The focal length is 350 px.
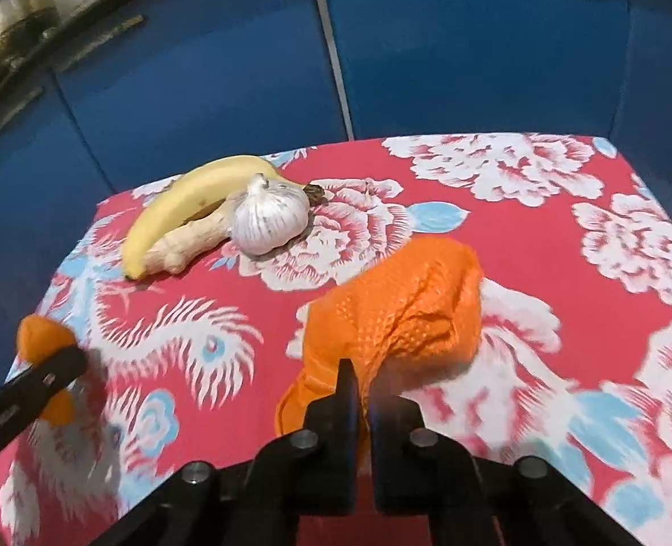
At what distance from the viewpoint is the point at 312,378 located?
0.135 metres

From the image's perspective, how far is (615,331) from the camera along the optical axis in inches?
5.18

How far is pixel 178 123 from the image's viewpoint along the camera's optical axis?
41.2 centimetres

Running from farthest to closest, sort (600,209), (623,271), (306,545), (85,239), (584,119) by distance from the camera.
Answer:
1. (584,119)
2. (85,239)
3. (600,209)
4. (623,271)
5. (306,545)

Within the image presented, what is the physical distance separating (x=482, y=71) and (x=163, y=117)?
434 mm

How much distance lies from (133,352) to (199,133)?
0.341 m

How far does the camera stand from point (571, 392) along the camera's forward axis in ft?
0.397

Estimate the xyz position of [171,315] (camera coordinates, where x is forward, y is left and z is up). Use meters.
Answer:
(0.208, 0.106, -0.027)

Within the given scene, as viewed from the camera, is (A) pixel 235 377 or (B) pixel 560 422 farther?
(A) pixel 235 377

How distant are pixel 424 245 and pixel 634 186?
0.206 metres

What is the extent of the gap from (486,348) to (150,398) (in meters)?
0.179

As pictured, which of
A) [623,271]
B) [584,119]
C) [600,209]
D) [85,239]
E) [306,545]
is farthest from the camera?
[584,119]

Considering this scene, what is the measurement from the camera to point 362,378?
0.111m

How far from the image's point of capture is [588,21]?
30.2 centimetres

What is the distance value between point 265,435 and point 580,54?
58.9 centimetres

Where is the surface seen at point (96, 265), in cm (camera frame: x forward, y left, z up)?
(27.7, 22.9, 0.9)

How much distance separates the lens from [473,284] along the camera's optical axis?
14.0cm

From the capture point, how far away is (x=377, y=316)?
0.126 meters

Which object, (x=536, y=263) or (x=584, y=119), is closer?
(x=536, y=263)

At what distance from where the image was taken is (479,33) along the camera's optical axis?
0.344m

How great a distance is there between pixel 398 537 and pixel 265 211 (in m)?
0.181

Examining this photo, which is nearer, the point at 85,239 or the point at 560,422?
the point at 560,422

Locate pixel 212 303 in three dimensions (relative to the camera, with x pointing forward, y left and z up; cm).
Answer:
(20.6, 7.6, -1.8)
